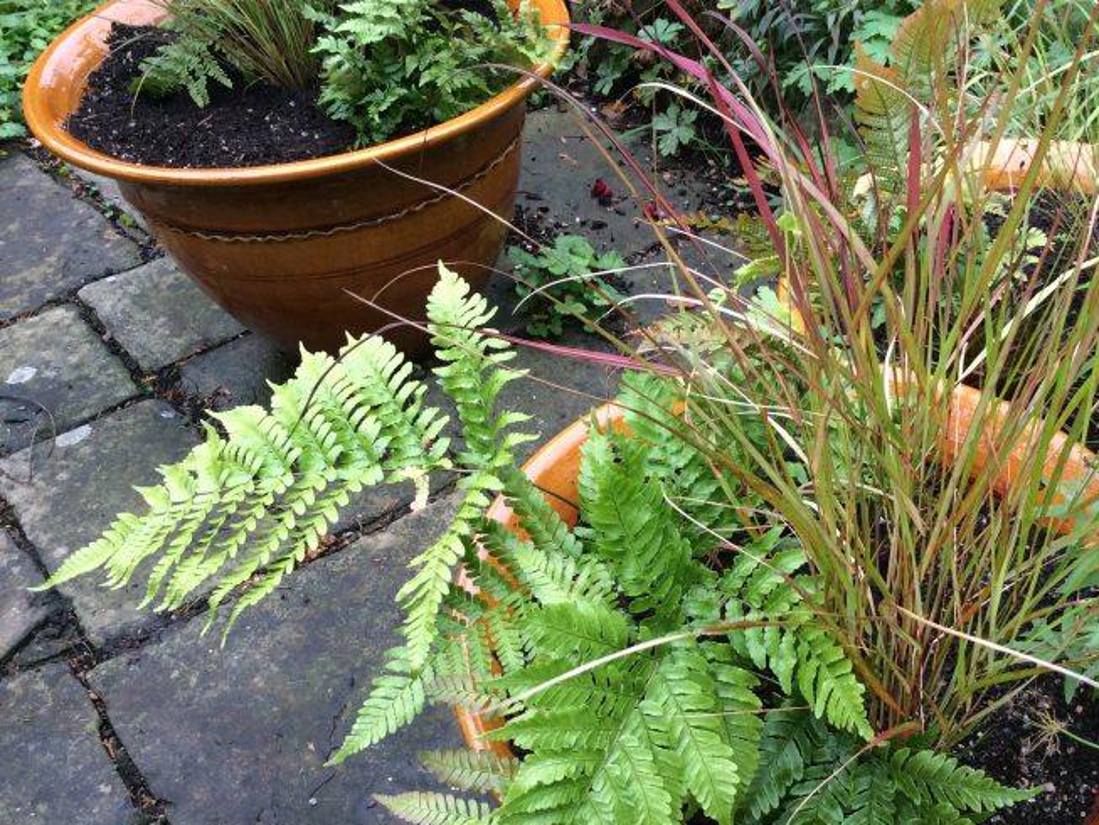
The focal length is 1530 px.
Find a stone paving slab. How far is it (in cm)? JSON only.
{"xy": [159, 314], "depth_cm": 165.4}
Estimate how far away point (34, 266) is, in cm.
172.4
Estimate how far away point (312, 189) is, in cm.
131.6
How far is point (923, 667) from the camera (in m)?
0.880
